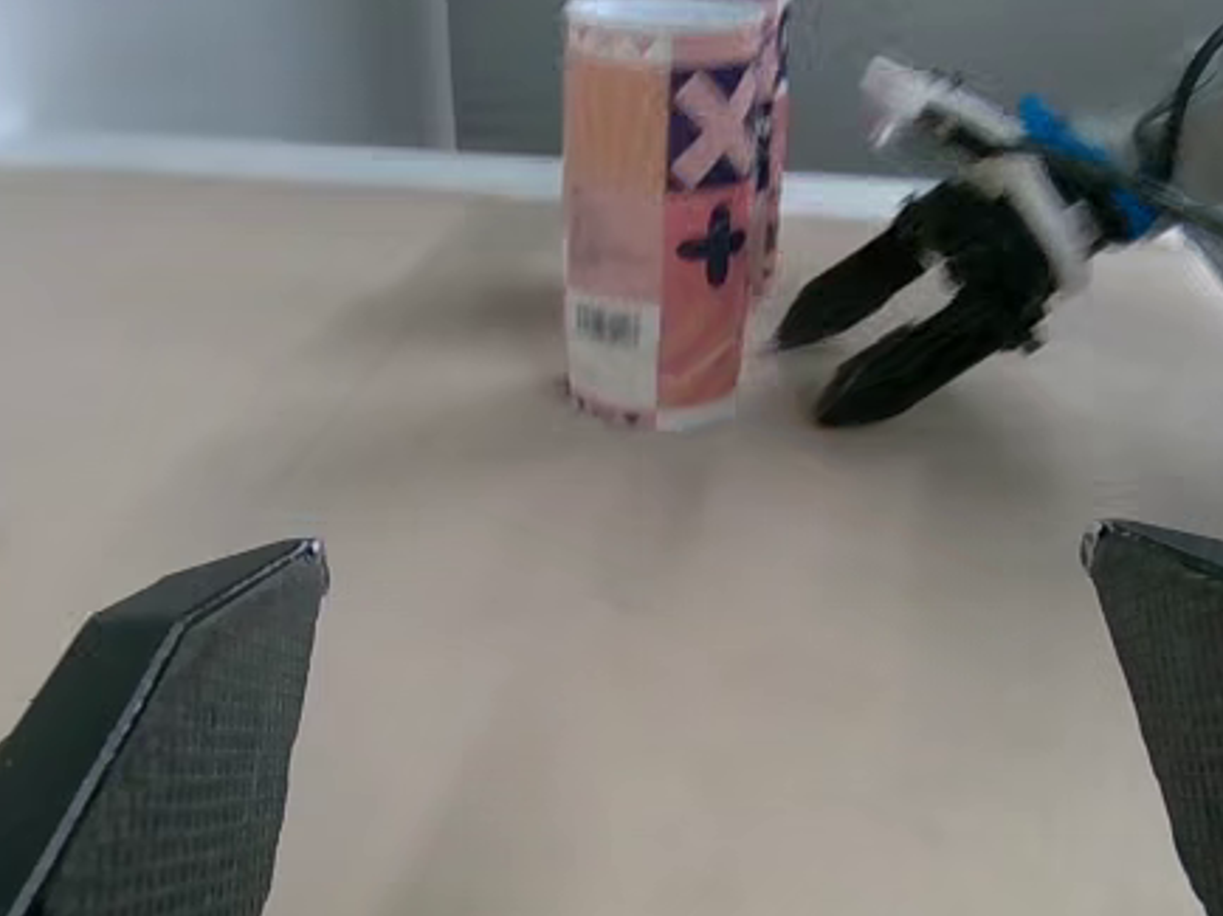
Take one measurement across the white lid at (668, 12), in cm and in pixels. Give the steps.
Physical size ≈ 6.9 cm
Opposite edges: (567, 12), (765, 12)
Apparent size = 765 − 567 = 198 px
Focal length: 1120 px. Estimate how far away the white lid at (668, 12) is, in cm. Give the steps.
Distance = focal length × physical size / apparent size = 1120 × 6.9 / 198 = 39.0 cm
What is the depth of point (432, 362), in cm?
49.3
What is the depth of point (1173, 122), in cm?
40.1
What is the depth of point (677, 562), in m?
0.363
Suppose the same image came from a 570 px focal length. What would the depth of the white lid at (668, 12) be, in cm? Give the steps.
Distance = focal length × physical size / apparent size = 570 × 6.9 / 198 = 19.9 cm
